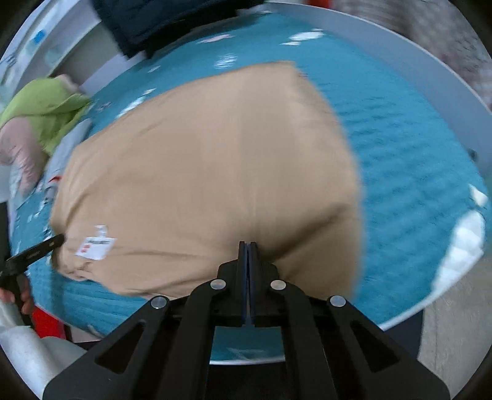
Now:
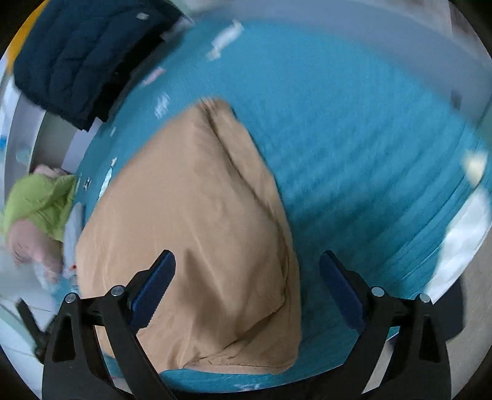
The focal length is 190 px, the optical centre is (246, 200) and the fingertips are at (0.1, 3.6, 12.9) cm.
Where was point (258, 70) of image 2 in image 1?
[335, 68]
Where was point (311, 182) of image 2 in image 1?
[372, 156]
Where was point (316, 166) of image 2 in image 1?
[373, 148]
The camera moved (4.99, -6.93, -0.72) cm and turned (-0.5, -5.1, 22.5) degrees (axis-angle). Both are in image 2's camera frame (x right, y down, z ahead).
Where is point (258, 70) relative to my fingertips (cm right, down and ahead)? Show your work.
In image 1: (335, 68)
Lens distortion: too large to triangulate
Depth ≈ 21.5 cm
Right of the camera ≈ 1.7 cm
Down from the camera ≈ -17.8 cm
Offset = (right, down, depth) - fingertips = (1.7, -17.8, 21.5) - (0.1, 3.6, 12.9) = (1.6, -21.4, 8.6) cm
Between the fingers? no
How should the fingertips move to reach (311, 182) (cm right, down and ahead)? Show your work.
In image 1: (372, 156)
Lens distortion: too large to triangulate
Depth ≈ 13.8 cm
Right of the camera ≈ 4.9 cm
Down from the camera ≈ -1.3 cm
Offset = (right, down, depth) - fingertips = (4.9, -1.3, 13.8) - (0.1, 3.6, 12.9) = (4.8, -4.9, 0.9) cm
Between the fingers? no
